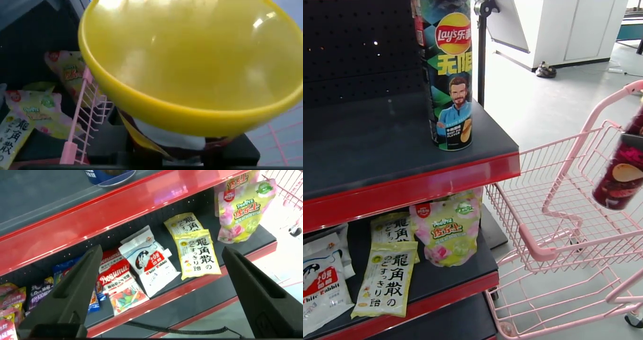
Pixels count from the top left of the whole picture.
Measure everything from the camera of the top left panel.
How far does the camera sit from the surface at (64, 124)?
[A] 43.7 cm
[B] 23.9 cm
[A]
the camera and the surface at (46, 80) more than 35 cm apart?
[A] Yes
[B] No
[A]
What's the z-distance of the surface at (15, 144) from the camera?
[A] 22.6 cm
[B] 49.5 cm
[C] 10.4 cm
[B]
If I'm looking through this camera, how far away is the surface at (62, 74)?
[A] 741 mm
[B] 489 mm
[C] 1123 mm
[B]
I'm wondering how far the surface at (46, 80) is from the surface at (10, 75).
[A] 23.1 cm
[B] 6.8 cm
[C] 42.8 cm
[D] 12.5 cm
[D]
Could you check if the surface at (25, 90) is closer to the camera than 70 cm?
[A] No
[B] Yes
[B]
